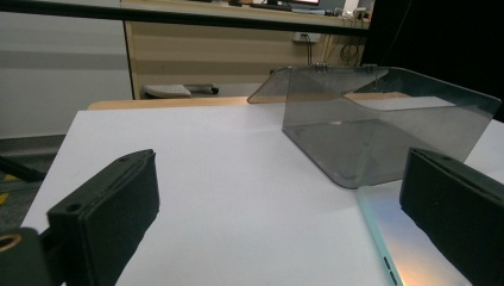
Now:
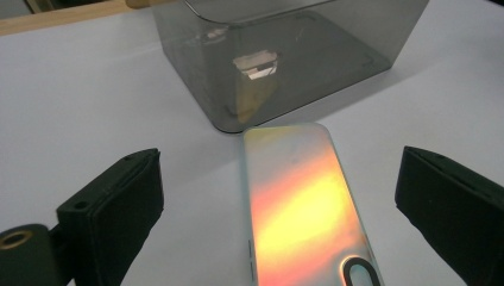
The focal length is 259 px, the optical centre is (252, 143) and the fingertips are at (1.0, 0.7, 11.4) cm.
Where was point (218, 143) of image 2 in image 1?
[338, 194]
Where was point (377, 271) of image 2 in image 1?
out of view
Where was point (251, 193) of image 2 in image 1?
[378, 227]
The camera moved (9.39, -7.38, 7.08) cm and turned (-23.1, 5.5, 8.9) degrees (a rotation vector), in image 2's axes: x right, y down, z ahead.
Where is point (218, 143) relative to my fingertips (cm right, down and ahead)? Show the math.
Match in image 1: (338, 194)
Lens distortion: small
Corrected for the turn = (338, 194) rotated by (23.1, -5.5, -8.9) degrees = (310, 77)
Parallax in x = 310 - 218 = 92 px
Pixels from centre = 310 - 252 = 58 px
Depth = (focal length * move right - pixels from centre * move ahead) / parallax = (259 * 9.39 - 58 * 7.08) / 92 = (2432.01 - 410.64) / 92 = 2021.37 / 92 = 22.0 cm
Right of the camera = (x - centre x) * depth / focal length = (218 - 252) * 22.0 / 259 = -2.9 cm
Down from the camera = (y - centre y) * depth / focal length = (143 - 143) * 22.0 / 259 = 0.0 cm
From the fingertips = (right, down, depth) - fingertips = (-2.9, 0.0, 22.0) - (1.0, 0.7, 11.4) = (-3.9, -0.7, 10.6) cm
Between the fingers? no
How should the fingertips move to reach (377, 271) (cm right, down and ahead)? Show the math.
Match in image 1: out of view, so can't triangulate
Depth ~ 15.2 cm
Right of the camera = (x - centre x) * depth / focal length = (377 - 252) * 15.2 / 259 = 7.3 cm
Down from the camera = (y - centre y) * depth / focal length = (271 - 143) * 15.2 / 259 = 7.5 cm
From the fingertips = (right, down, depth) - fingertips = (7.3, 7.5, 15.2) - (1.0, 0.7, 11.4) = (6.3, 6.8, 3.8) cm
Between the fingers? no
